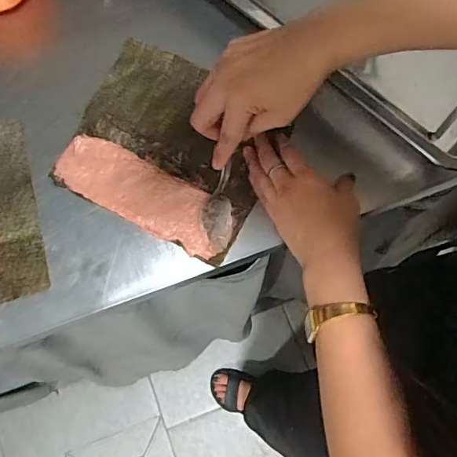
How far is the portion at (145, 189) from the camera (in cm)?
45.7
